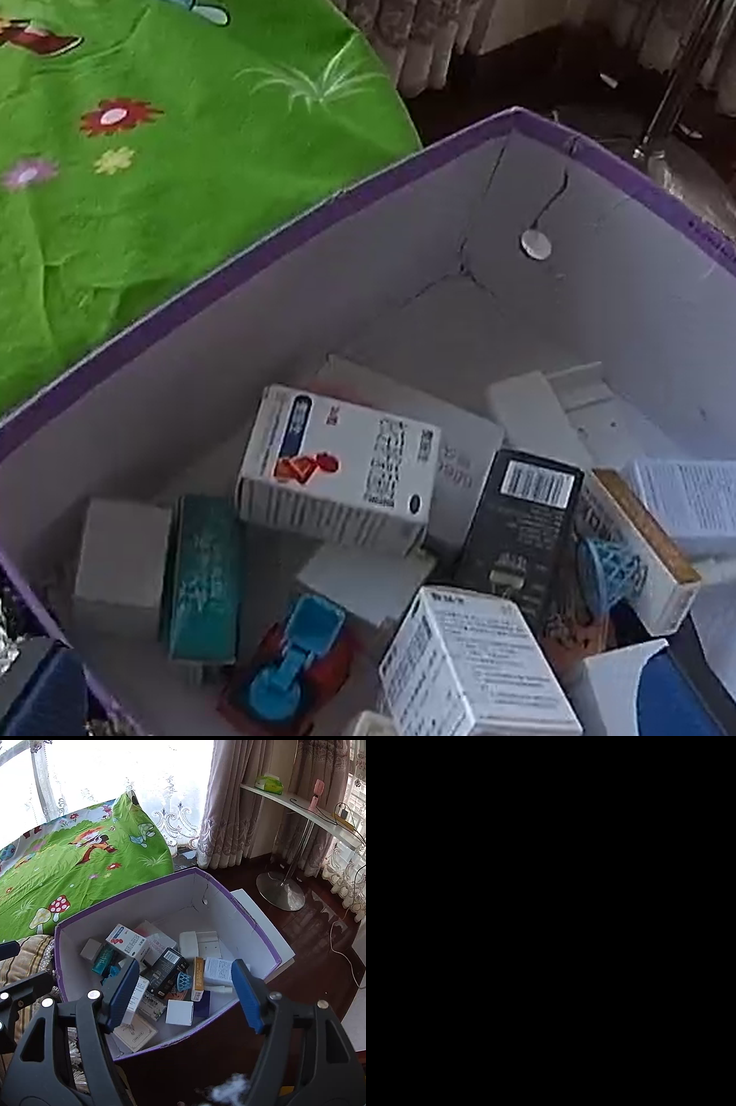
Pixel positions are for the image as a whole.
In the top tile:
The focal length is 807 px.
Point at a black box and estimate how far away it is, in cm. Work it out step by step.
Position in the image: (524, 526)
Endpoints: (472, 524), (566, 552)
Size in pixels = √((566 - 472)² + (552 - 524)²) = 98 px
Physical size ≈ 3.9 cm
Distance = focal length · physical size / size in pixels = 807 · 3.9 / 98 = 32.1 cm
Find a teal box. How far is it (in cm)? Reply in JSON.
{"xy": [206, 578], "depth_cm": 29.7}
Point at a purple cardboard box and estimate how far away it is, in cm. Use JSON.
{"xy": [686, 324], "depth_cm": 37.1}
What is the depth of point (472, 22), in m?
1.271
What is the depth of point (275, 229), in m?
0.296
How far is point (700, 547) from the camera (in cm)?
34.3
